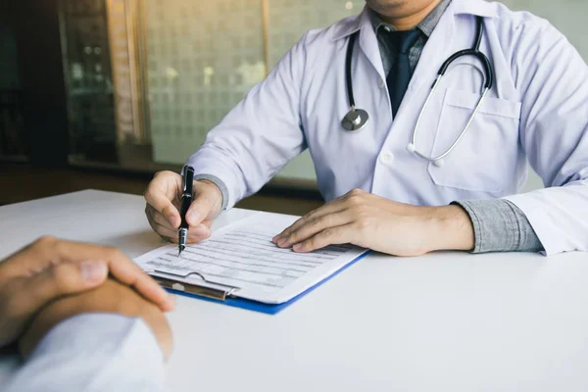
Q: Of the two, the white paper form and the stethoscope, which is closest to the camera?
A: Closer: the white paper form
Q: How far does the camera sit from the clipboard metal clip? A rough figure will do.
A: 83 centimetres, roughly.
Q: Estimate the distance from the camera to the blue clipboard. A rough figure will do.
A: Somewhere near 80 centimetres.
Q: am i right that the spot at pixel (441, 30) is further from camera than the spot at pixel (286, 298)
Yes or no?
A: yes
